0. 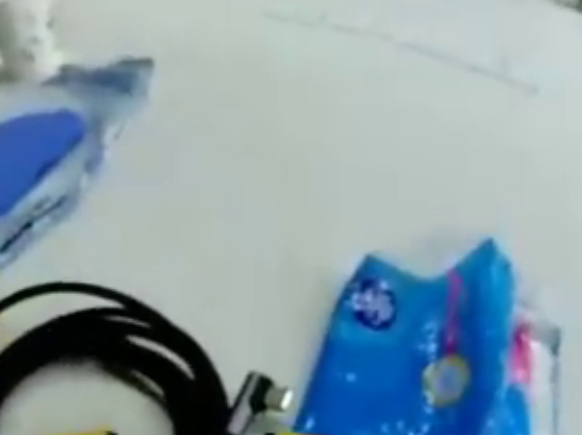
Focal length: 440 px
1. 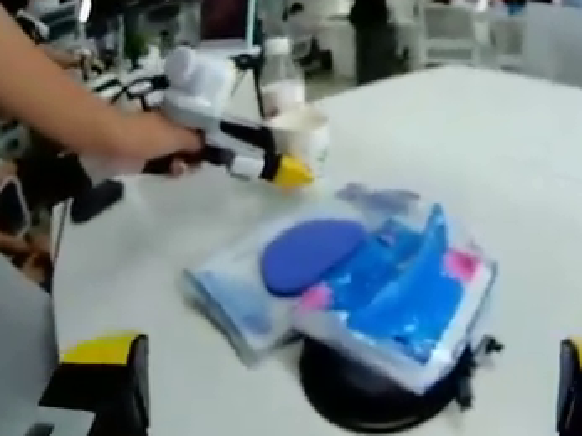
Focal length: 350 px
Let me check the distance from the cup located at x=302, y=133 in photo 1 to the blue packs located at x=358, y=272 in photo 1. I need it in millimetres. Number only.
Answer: 190
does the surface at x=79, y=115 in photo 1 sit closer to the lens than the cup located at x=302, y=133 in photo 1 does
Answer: yes
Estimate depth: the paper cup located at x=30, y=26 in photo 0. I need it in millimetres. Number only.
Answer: 297
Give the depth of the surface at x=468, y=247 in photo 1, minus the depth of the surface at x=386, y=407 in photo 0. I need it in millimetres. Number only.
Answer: 115
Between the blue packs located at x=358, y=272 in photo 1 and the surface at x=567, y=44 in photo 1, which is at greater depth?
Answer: surface at x=567, y=44 in photo 1
